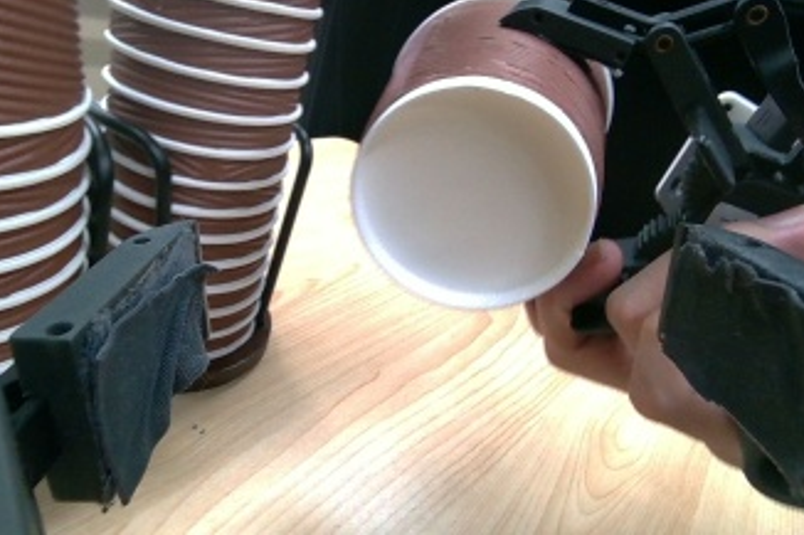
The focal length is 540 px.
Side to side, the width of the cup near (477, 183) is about 56 millimetres.
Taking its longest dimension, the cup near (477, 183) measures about 81 millimetres.
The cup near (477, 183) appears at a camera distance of 132 millimetres.
